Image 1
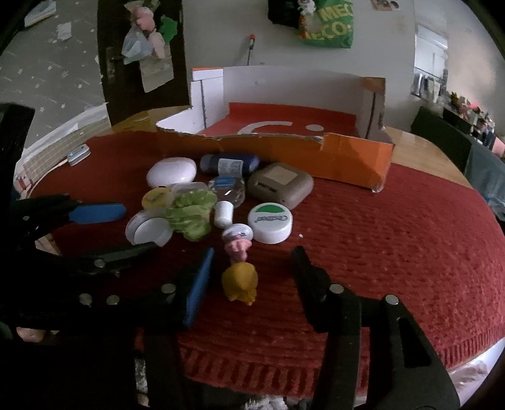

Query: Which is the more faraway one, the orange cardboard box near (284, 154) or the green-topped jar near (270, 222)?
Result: The orange cardboard box.
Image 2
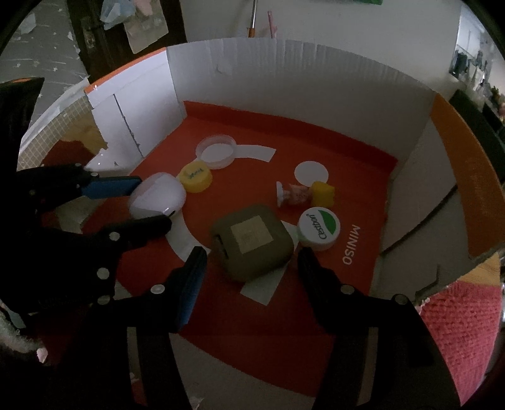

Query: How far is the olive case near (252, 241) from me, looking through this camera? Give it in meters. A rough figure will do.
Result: 0.12 meters.
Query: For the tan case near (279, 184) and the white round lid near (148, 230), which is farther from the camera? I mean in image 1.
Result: The tan case.
